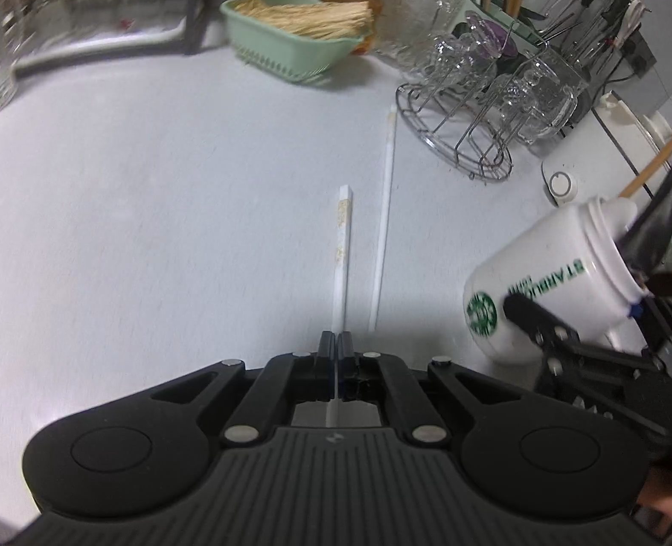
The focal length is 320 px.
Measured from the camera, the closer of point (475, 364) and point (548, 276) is point (548, 276).
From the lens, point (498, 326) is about 18.9 cm away.
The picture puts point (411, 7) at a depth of 29.0 cm.
